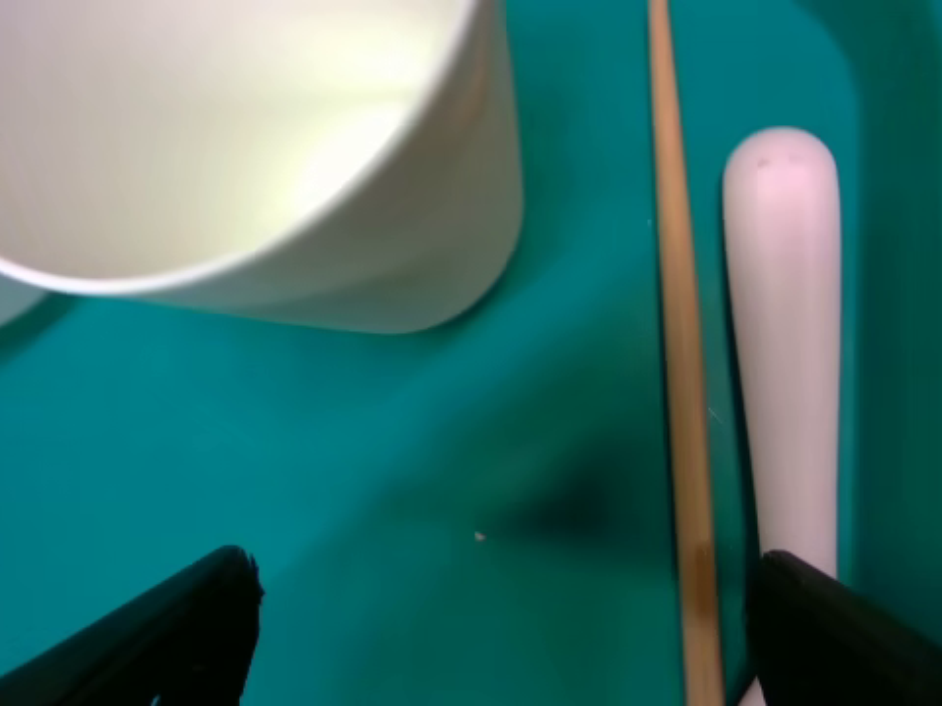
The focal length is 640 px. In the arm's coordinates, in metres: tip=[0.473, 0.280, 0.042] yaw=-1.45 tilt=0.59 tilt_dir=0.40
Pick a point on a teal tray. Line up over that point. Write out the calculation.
Teal tray: pixel (128, 434)
Going straight down, the gripper lands at: (535, 542)
Offset right in the image ≈ -0.103 m
Offset up in the image ≈ 0.022 m
Image right, in the arm's axes = (cos(yaw), sin(yaw)) = (cos(-1.45), sin(-1.45)) = (0.121, -0.993)
Image up, in the arm's axes = (-sin(yaw), cos(yaw)) = (0.993, 0.121)
Move = offset right · image right + offset up · image up = -0.103 · (0.121, -0.993) + 0.022 · (0.993, 0.121) = (0.009, 0.105) m
New position = tip + move = (0.473, 0.280) + (0.009, 0.105) = (0.482, 0.385) m
Distance to move = √(0.009² + 0.105²) = 0.105 m
Lined up to begin with (within 0.02 m)? 0.105 ≥ 0.02, so no
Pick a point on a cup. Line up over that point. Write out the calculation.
Cup: pixel (220, 155)
Going straight down, the gripper lands at: (535, 542)
Offset right in the image ≈ -0.056 m
Offset up in the image ≈ 0.075 m
Image right, in the arm's axes = (cos(yaw), sin(yaw)) = (cos(-1.45), sin(-1.45)) = (0.121, -0.993)
Image up, in the arm's axes = (-sin(yaw), cos(yaw)) = (0.993, 0.121)
Move = offset right · image right + offset up · image up = -0.056 · (0.121, -0.993) + 0.075 · (0.993, 0.121) = (0.068, 0.065) m
New position = tip + move = (0.473, 0.280) + (0.068, 0.065) = (0.541, 0.345) m
Distance to move = √(0.068² + 0.065²) = 0.094 m
Lined up to begin with (within 0.02 m)? 0.094 ≥ 0.02, so no
